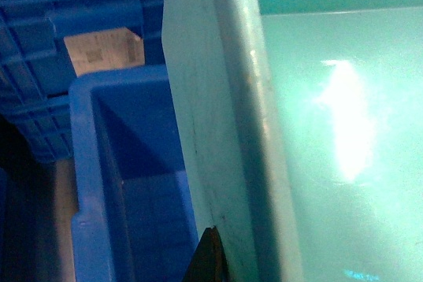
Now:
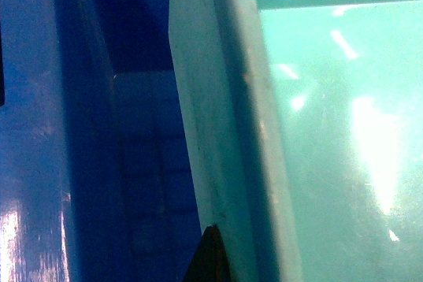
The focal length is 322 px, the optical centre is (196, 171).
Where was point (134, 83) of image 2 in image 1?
[146, 187]
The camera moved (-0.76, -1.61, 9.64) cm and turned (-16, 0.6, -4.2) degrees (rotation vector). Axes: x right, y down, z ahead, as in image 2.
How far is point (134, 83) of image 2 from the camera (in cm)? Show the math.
Same point in image 1: (146, 187)
Lens distortion: small
Without the rotation = (146, 187) rotated by (16, -0.6, 4.2) degrees = (143, 92)
Disparity in x = 143 - 134 = 9 px, too small to triangulate
Depth ≈ 26.6 cm
